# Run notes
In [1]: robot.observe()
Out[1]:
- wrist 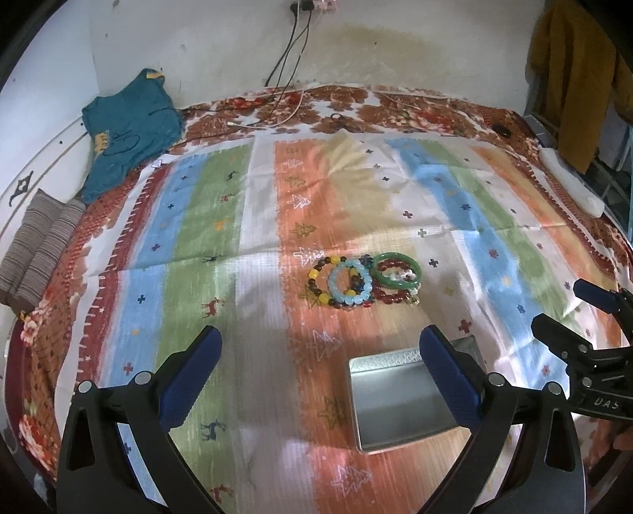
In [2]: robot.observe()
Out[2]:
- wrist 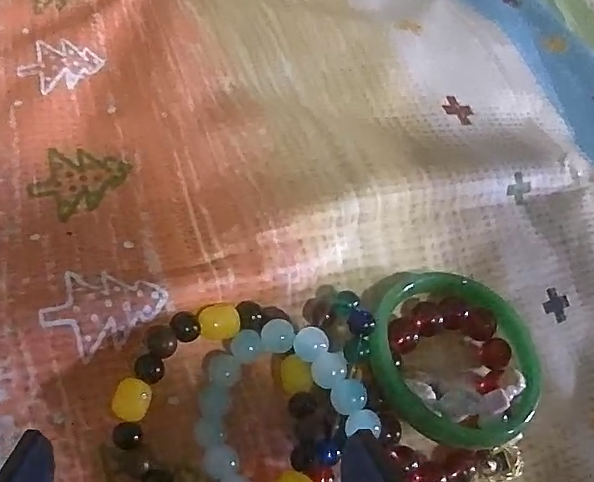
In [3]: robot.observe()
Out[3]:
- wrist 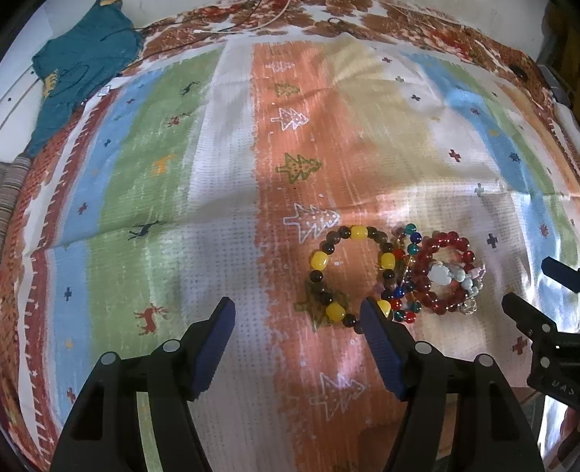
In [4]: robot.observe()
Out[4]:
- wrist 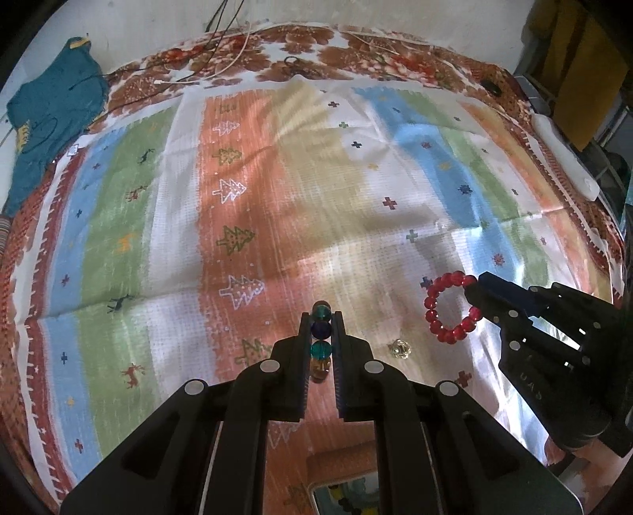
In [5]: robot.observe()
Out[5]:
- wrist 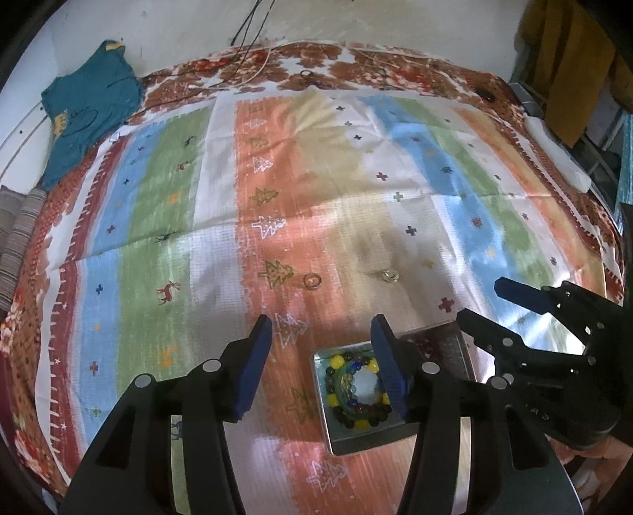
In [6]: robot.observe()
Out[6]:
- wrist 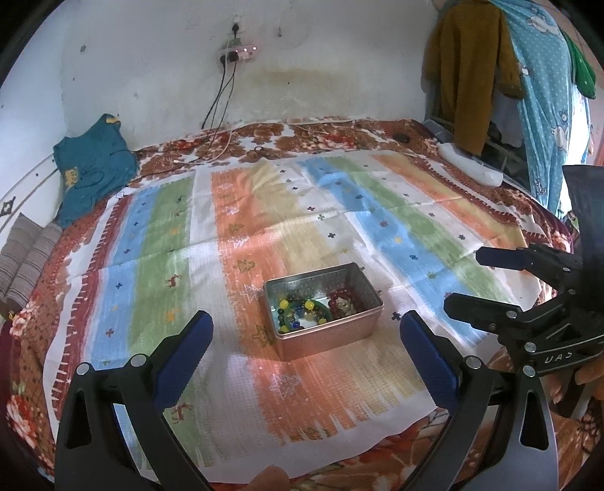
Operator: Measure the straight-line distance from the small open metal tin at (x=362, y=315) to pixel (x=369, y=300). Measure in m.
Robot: 0.045 m or so.
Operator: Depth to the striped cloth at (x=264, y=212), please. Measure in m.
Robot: Its depth is about 0.547 m.
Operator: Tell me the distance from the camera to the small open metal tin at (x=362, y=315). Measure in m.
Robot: Somewhere near 0.269 m.
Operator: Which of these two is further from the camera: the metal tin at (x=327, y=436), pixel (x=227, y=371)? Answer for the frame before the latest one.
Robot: The farther one is the metal tin at (x=327, y=436).
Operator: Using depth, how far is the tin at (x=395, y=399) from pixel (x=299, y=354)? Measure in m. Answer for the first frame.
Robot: ~0.122 m
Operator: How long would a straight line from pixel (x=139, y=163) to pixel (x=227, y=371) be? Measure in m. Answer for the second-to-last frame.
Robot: Roughly 0.498 m in a straight line.
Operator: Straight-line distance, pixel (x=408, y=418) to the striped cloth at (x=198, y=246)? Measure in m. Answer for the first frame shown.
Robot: I'd say 0.387 m.
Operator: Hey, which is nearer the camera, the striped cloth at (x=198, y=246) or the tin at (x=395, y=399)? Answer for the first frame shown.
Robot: Closer: the tin
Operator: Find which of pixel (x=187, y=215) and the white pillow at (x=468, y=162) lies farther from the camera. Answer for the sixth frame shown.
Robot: The more distant is the white pillow at (x=468, y=162).
